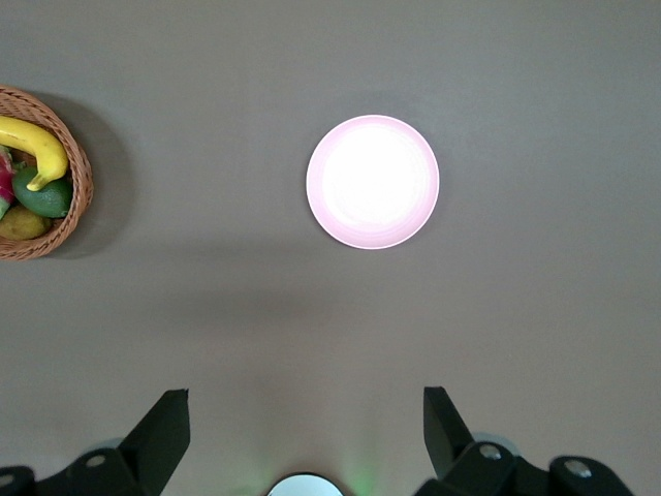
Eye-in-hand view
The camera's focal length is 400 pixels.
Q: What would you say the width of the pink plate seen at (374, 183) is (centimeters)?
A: 19.9
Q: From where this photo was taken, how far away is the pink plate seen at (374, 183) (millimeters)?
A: 610
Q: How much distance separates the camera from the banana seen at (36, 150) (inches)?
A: 21.8
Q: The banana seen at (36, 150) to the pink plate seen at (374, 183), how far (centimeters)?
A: 48.3
